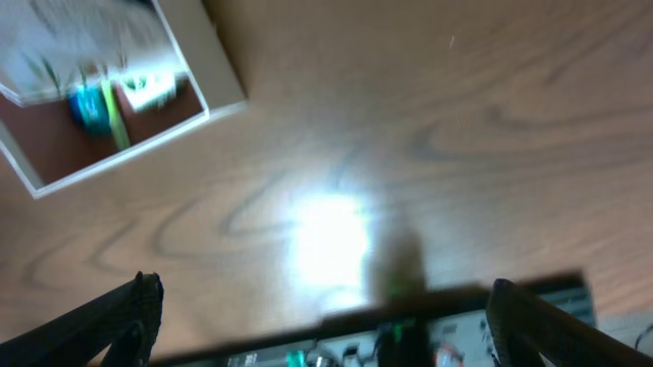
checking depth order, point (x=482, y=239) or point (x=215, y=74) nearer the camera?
Point (x=215, y=74).
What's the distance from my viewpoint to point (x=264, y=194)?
About 14.5 inches.
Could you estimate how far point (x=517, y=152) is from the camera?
About 12.7 inches.
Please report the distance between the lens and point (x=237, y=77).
About 13.2 inches.
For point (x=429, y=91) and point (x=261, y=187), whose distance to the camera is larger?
Point (x=261, y=187).
